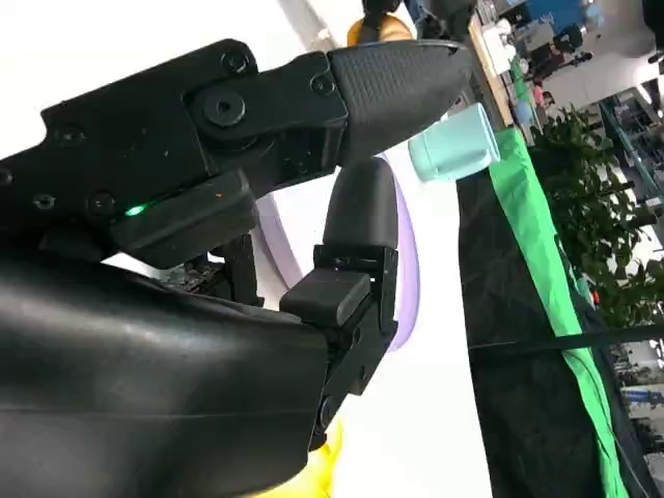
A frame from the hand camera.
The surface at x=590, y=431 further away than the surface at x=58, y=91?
Yes
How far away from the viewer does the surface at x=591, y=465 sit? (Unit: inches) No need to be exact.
32
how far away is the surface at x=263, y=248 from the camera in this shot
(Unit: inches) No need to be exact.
10
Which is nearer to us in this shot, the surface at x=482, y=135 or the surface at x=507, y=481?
surface at x=482, y=135
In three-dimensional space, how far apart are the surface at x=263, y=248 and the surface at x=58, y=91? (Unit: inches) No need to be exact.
5
